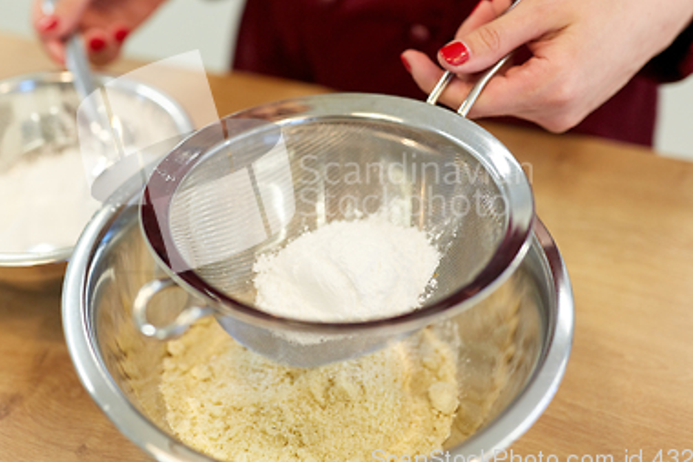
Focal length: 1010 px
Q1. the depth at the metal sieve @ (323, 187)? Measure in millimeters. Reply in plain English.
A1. The z-distance from the camera to the metal sieve @ (323, 187) is 529 mm.

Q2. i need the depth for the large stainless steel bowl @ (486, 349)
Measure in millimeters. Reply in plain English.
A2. Seen from the camera, the large stainless steel bowl @ (486, 349) lies at a depth of 494 mm.

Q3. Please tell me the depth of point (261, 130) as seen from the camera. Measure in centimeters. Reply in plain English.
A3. The z-distance from the camera to point (261, 130) is 51 cm.

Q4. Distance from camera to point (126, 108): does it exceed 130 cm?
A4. Nope

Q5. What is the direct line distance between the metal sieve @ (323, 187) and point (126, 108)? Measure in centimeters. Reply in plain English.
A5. A string stretched from the metal sieve @ (323, 187) to point (126, 108) would measure 16 cm.

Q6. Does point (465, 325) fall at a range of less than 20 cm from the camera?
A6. Nope

